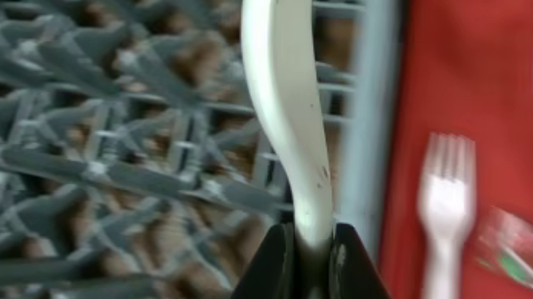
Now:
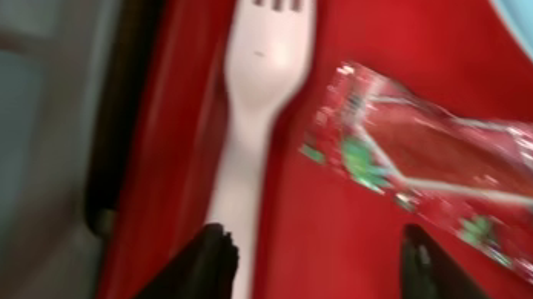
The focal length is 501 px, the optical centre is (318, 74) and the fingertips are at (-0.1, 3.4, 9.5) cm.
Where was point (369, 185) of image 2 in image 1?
[520, 280]
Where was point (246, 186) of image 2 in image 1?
[448, 281]
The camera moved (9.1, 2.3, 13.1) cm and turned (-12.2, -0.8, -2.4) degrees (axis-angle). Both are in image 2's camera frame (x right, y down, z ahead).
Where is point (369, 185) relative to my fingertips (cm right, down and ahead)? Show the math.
In image 1: (520, 280)
Lens distortion: small
With the camera's turn undone = (520, 280) rotated by (12.2, 0.8, 2.4) degrees = (509, 172)
Disparity in x = 509 - 369 = 140 px
Pixels from centre = 509 - 318 = 191 px
Depth = (focal length * move right - pixels from centre * move ahead) / disparity = (501 * 9.1 - 191 * 13.1) / 140 = (4559.1 - 2502.1) / 140 = 2057 / 140 = 14.7 cm
Right of the camera = (x - centre x) * depth / focal length = (369 - 318) * 14.7 / 501 = 1.5 cm
Down from the camera = (y - centre y) * depth / focal length = (185 - 74) * 14.7 / 501 = 3.3 cm
Offset = (right, down, depth) - fingertips = (1.5, 3.3, 14.7) - (-0.1, 3.4, 9.5) = (1.6, -0.1, 5.2) cm
Would closing now pinch that exact spot? no
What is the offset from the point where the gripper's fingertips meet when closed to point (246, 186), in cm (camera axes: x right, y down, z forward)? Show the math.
In image 1: (448, 281)
Lens distortion: small
With the camera's turn undone = (448, 281) rotated by (12.2, 0.8, 2.4) degrees = (441, 170)
Disparity in x = 441 - 246 = 195 px
Pixels from centre = 441 - 318 = 123 px
Depth = (focal length * move right - pixels from centre * move ahead) / disparity = (501 * 9.1 - 123 * 13.1) / 195 = (4559.1 - 1611.3) / 195 = 2947.8 / 195 = 15.1 cm
Right of the camera = (x - centre x) * depth / focal length = (246 - 318) * 15.1 / 501 = -2.2 cm
Down from the camera = (y - centre y) * depth / focal length = (186 - 74) * 15.1 / 501 = 3.4 cm
Offset = (right, down, depth) - fingertips = (-2.2, 3.4, 15.1) - (-0.1, 3.4, 9.5) = (-2.1, 0.0, 5.6) cm
Would closing now pinch that exact spot? no
